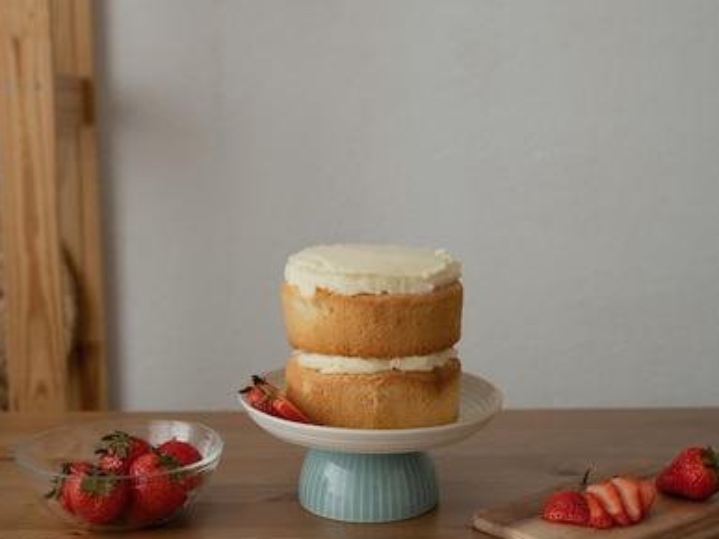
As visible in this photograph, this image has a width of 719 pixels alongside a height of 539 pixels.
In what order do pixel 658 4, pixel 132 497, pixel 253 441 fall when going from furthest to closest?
1. pixel 658 4
2. pixel 253 441
3. pixel 132 497

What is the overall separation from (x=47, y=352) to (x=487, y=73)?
0.86 m

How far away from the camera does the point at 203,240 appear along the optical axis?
1.96m

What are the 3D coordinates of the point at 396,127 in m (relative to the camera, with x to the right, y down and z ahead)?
(0.06, -0.25, 1.93)

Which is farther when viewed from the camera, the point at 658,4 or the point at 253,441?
the point at 658,4

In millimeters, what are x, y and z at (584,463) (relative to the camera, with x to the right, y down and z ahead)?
(251, 216, 1252)

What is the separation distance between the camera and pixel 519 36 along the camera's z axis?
1913mm

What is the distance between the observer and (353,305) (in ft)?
3.45

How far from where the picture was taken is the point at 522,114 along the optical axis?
1936 mm

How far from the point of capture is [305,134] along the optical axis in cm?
194

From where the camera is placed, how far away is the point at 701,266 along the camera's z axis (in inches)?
78.2

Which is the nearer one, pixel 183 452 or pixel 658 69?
pixel 183 452

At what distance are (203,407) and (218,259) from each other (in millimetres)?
272

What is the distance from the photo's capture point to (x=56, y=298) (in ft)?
5.60

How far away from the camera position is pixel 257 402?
3.52 feet

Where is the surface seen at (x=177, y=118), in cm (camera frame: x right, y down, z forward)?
(-31, -26, 193)

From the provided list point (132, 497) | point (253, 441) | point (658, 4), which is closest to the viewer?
point (132, 497)

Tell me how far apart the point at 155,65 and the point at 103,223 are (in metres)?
0.29

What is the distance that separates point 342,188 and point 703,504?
100 centimetres

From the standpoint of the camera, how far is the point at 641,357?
202cm

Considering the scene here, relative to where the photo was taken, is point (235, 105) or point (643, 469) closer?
point (643, 469)

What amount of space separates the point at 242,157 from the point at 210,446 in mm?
857

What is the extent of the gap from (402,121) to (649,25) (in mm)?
454
